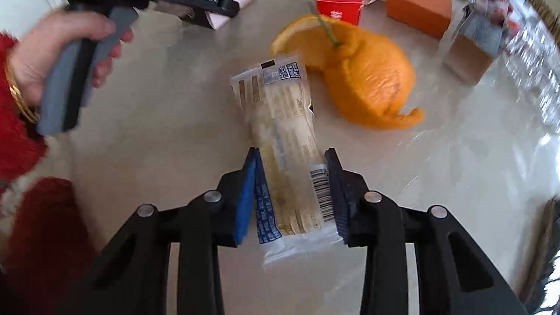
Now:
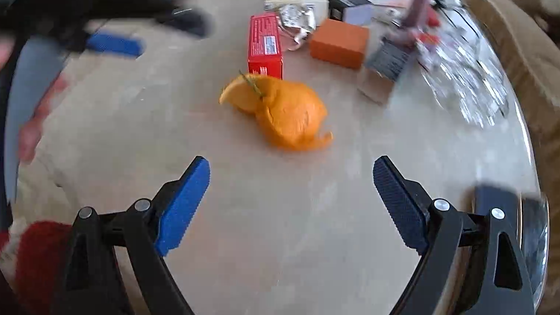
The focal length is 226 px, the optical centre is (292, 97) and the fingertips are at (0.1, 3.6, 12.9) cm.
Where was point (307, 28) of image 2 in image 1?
out of view
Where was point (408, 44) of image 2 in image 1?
[496, 18]
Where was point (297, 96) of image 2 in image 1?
[384, 51]
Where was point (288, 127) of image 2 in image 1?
[371, 91]
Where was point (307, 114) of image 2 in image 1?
[398, 76]
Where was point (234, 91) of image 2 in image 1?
[299, 35]
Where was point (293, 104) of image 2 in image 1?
[380, 61]
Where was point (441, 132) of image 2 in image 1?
[525, 131]
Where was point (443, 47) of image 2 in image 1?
[528, 31]
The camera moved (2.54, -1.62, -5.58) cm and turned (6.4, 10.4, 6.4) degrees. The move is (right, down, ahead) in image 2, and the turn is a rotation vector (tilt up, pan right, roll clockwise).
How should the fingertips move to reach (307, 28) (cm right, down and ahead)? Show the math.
Match in image 1: out of view, so can't triangulate
Estimated depth ≈ 29.0 cm
Right of the camera ≈ 2.0 cm
Down from the camera ≈ -9.1 cm
From the fingertips = (right, down, depth) - fingertips = (2.0, -9.1, 29.0) - (0.1, 3.6, 12.9) = (1.9, -12.7, 16.1) cm
Would the fingertips close on that exact spot? no
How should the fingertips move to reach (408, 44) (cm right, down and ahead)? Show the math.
Match in image 1: (496, 18)
Lens distortion: too large to triangulate
Estimated depth ≈ 24.8 cm
Right of the camera ≈ 14.4 cm
Down from the camera ≈ -6.6 cm
From the fingertips = (right, down, depth) - fingertips = (14.4, -6.6, 24.8) - (0.1, 3.6, 12.9) = (14.3, -10.2, 11.9) cm
Would the fingertips close on that exact spot? no
